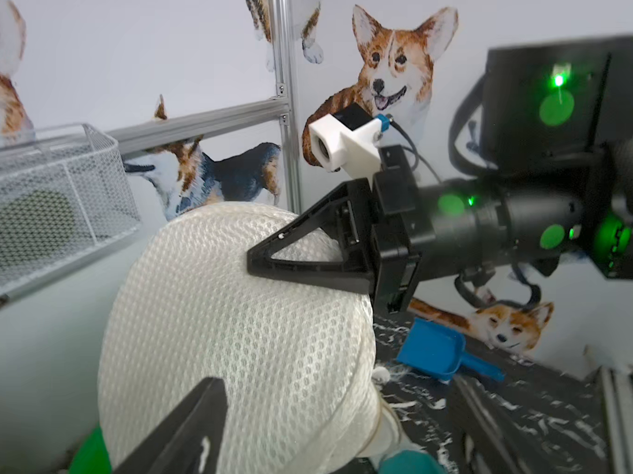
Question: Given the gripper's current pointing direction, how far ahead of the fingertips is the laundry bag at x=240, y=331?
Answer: Looks like 6.6 cm.

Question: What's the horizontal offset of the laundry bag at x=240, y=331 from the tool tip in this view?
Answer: 5.4 cm to the left, approximately.

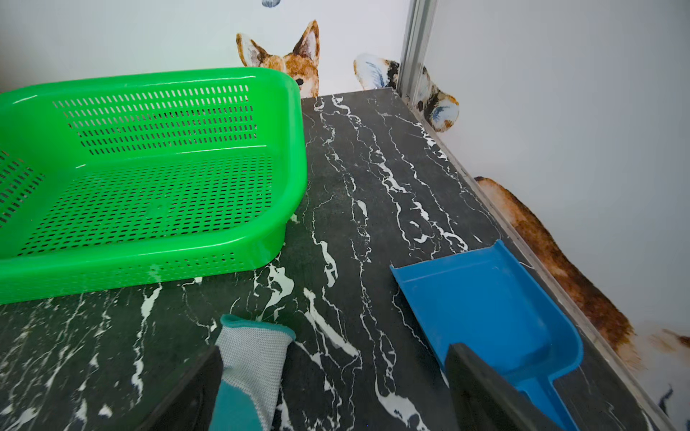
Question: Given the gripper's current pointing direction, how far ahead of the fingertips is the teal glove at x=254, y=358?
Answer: Looks like 6.8 cm.

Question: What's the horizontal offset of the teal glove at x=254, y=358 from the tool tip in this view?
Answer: 6.8 cm to the left, approximately.

